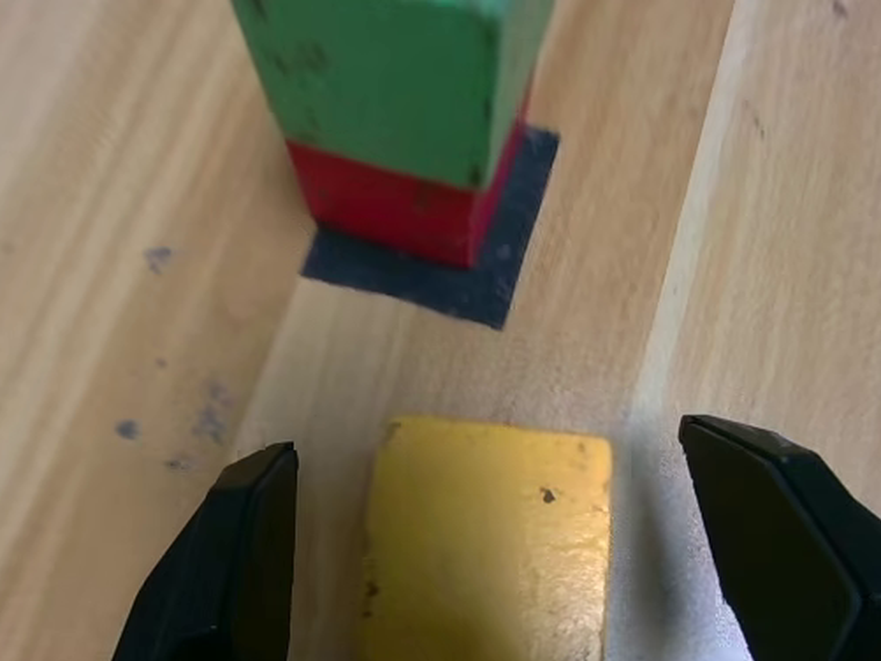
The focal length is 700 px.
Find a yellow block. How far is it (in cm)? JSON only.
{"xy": [487, 556], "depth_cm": 10.5}
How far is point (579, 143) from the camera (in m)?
0.162
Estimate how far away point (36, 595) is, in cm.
14.3
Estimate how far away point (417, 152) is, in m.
0.118
